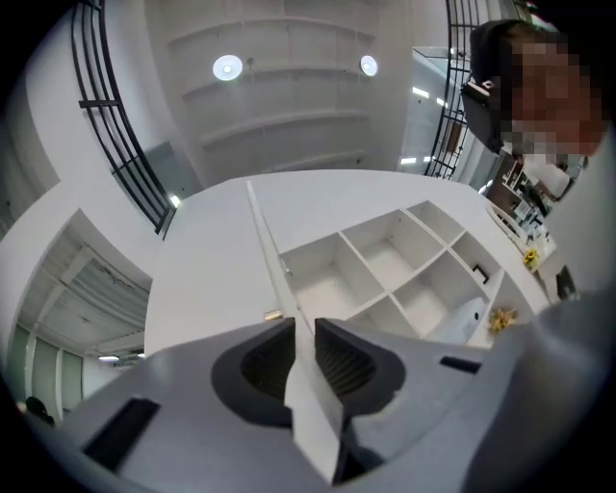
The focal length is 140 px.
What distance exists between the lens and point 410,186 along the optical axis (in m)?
1.36

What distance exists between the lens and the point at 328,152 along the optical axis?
4548 mm

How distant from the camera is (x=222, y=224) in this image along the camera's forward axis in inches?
44.31

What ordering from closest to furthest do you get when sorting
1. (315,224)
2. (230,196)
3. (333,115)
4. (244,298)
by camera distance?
(244,298)
(315,224)
(230,196)
(333,115)

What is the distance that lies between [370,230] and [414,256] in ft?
1.01

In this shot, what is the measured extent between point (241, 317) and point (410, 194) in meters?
1.72

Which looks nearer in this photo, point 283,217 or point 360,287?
point 360,287

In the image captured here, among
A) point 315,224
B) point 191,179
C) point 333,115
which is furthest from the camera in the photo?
point 333,115

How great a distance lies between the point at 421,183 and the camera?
1.43 metres

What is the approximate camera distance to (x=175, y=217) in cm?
137.2

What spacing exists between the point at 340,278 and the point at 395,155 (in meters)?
6.14

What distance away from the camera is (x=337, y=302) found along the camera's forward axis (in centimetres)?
65.9

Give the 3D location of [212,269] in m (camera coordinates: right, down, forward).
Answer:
(-0.611, 0.145, 0.828)

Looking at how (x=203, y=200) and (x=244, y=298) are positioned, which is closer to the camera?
(x=244, y=298)

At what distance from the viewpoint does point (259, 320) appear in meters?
0.62

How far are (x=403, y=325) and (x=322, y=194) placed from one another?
1168 mm

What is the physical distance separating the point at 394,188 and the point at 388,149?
4.88m

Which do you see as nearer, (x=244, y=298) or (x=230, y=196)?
(x=244, y=298)

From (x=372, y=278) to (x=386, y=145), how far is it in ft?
20.12

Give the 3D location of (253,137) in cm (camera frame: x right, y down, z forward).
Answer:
(-152.6, -310.2, 340.2)

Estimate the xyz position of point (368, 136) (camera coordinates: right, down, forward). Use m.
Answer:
(2.204, -4.026, 4.316)

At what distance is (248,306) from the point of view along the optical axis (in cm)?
66.2

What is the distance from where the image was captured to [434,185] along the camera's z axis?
4.620 feet
